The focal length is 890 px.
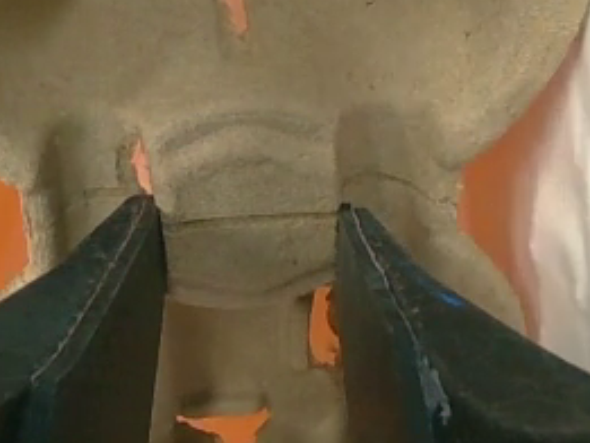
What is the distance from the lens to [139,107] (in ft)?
0.45

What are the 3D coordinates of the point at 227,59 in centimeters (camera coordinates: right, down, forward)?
(-1.1, -2.6, 14.2)

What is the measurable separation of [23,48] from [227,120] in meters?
0.03

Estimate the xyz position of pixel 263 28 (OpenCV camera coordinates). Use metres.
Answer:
(-0.005, -0.033, 0.147)

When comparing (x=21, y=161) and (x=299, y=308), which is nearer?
(x=21, y=161)

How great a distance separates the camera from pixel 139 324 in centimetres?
11.9

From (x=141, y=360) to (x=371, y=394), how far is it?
34mm

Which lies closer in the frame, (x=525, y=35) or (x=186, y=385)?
(x=525, y=35)

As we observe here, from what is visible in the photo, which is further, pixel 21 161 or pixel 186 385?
pixel 186 385

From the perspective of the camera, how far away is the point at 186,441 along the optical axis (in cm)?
16.2

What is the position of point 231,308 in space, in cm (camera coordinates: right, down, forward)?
(-1.1, 1.5, 15.6)

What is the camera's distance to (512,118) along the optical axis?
138mm

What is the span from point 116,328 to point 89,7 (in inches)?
2.58

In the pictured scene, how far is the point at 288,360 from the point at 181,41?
2.34 inches

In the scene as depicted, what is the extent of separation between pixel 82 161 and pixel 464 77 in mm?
61

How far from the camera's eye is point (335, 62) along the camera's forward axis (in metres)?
0.14

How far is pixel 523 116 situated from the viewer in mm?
147

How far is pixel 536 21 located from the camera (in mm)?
132

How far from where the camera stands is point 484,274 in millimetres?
146

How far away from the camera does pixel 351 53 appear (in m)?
0.15

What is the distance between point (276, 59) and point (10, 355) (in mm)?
75
